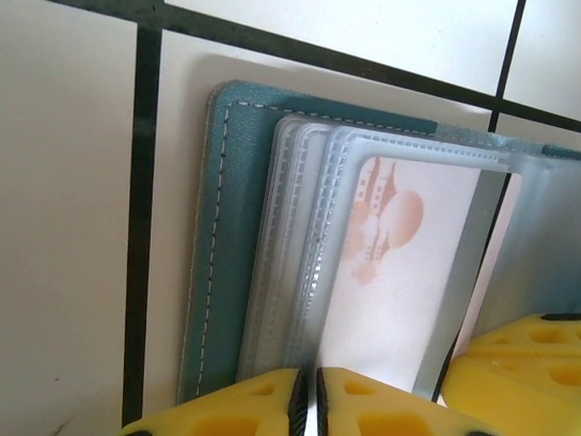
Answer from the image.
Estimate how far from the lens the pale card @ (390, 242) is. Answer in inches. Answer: 3.6 inches
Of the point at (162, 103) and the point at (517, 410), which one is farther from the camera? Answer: The point at (517, 410)
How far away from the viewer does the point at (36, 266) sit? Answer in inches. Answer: 2.7 inches
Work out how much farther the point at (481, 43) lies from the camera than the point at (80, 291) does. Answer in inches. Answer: 1.6 inches
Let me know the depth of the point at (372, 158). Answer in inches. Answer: 3.2 inches
